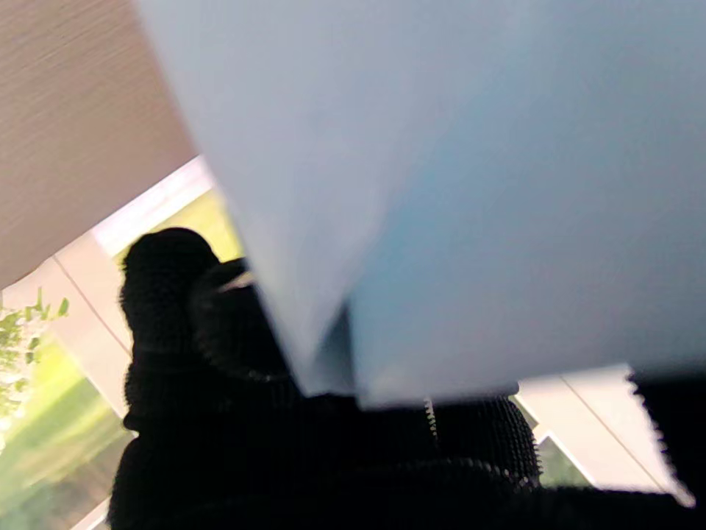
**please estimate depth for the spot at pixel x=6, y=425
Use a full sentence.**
The spot at pixel x=6, y=425 appears at a camera distance of 14.4 inches.

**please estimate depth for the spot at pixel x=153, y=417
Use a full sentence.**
The spot at pixel x=153, y=417 appears at a camera distance of 3.3 inches.

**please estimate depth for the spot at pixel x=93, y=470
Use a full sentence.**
The spot at pixel x=93, y=470 appears at a camera distance of 14.4 inches.

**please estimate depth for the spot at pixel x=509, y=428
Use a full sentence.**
The spot at pixel x=509, y=428 appears at a camera distance of 4.0 inches.

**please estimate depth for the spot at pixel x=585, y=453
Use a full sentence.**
The spot at pixel x=585, y=453 appears at a camera distance of 15.4 inches.

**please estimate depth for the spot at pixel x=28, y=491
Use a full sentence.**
The spot at pixel x=28, y=491 appears at a camera distance of 14.2 inches.

